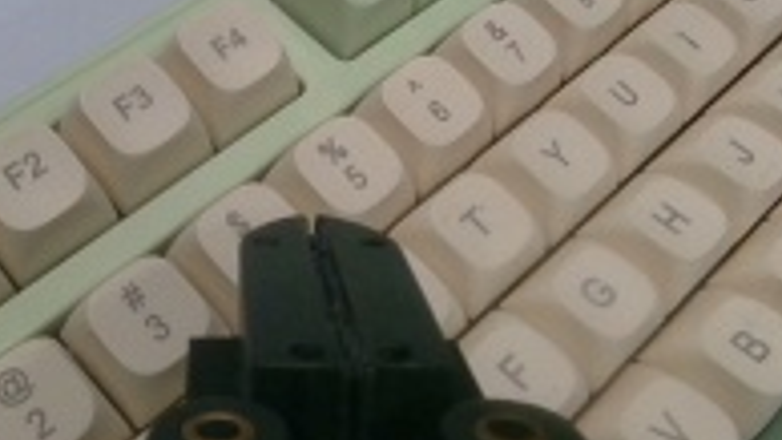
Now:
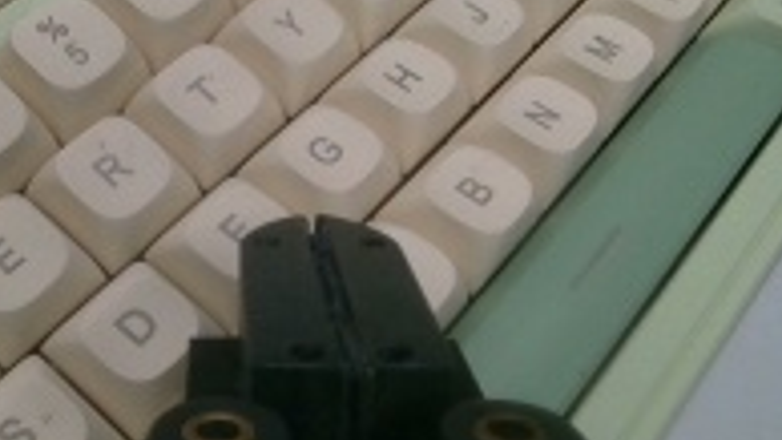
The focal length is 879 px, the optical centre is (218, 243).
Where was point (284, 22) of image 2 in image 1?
[550, 152]
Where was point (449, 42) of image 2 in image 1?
[715, 183]
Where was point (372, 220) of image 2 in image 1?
[638, 359]
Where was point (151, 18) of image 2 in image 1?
[423, 142]
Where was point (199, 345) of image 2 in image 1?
on the gripper
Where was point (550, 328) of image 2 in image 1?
out of view
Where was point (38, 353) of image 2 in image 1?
out of view
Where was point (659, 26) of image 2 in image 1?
out of view
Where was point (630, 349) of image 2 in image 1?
out of view
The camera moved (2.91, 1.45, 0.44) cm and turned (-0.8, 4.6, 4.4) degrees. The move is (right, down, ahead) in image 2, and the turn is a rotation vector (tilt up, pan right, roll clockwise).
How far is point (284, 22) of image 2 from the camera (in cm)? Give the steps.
In image 1: (550, 152)
Lens distortion: small
Without the rotation = (550, 152) rotated by (0.8, -4.6, -4.4) degrees = (464, 120)
Parallax in x = 464 − 284 = 180 px
Pixels from centre = 464 − 218 = 246 px
Depth = (focal length × move right − pixels from centre × move ahead) / parallax = (879 × 2.91 − 246 × 0.44) / 180 = (2557.89 − 108.24) / 180 = 2449.65 / 180 = 13.6 cm
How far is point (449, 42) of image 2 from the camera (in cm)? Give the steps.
In image 1: (715, 183)
Lens distortion: small
Without the rotation = (715, 183) rotated by (0.8, -4.6, -4.4) degrees = (620, 139)
Parallax in x = 620 − 449 = 171 px
Pixels from centre = 620 − 218 = 402 px
Depth = (focal length × move right − pixels from centre × move ahead) / parallax = (879 × 2.91 − 402 × 0.44) / 171 = (2557.89 − 176.88) / 171 = 2381.01 / 171 = 13.9 cm
